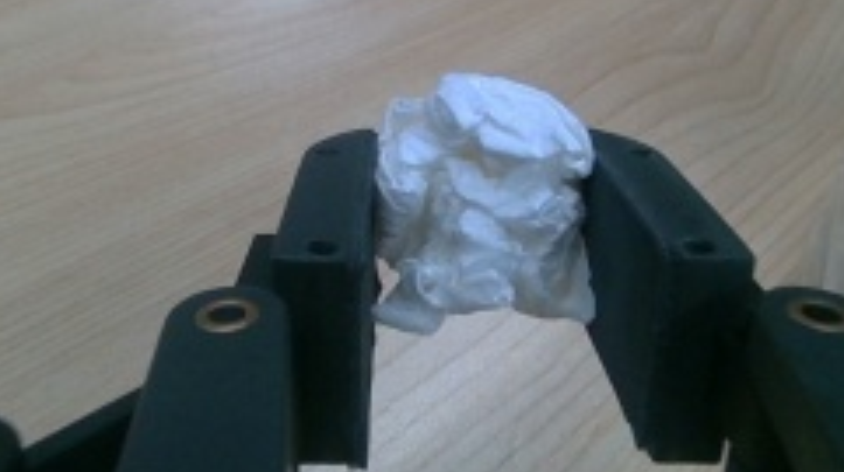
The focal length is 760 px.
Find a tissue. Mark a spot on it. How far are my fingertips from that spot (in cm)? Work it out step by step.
Where the fingertips would meet: pixel (461, 201), depth ≈ 11.4 cm
Tissue: pixel (485, 145), depth ≈ 9.2 cm
Ahead = object depth - fingertip depth = 9.2 - 11.4 = -2.2 cm
Right of the fingertips ≈ 0.1 cm
Down from the fingertips ≈ -0.8 cm
Straight-line distance = √(ahead² + right² + down²) = √((-2.2)² + 0.1² + (-0.8)²) = 2.3 cm
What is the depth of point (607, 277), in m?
0.09
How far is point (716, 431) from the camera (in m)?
0.08
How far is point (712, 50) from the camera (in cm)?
27.8
